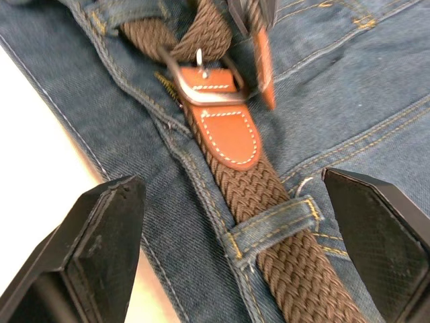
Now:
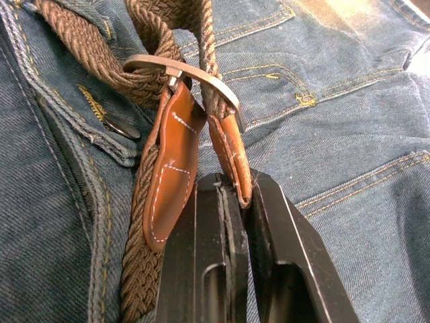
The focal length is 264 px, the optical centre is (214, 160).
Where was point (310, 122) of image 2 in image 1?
[374, 46]
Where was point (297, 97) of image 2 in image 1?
[354, 20]
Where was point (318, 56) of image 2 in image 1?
out of view
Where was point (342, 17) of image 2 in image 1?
out of view
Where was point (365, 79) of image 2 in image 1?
out of view
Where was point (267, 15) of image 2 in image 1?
out of view
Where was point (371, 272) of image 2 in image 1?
out of view
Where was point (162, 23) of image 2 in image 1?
out of view
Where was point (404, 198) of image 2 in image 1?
out of view
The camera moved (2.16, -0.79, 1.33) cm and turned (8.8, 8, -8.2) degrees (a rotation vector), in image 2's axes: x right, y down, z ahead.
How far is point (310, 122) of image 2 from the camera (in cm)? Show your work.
In image 1: (374, 46)
Lens distortion: small
Without the rotation = (374, 46) rotated by (-8.8, -8, 8.2) degrees = (332, 116)
Disparity in x = 332 − 310 = 22 px
Pixels from centre = 332 − 214 = 118 px
Depth = (focal length × move right − pixels from centre × move ahead) ÷ disparity = (264 × 2.16 − 118 × 1.33) ÷ 22 = (570.24 − 156.94) ÷ 22 = 413.3 ÷ 22 = 18.8 cm
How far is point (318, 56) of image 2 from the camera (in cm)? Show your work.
In image 1: out of view, so can't triangulate
Depth by eye ≈ 23.0 cm
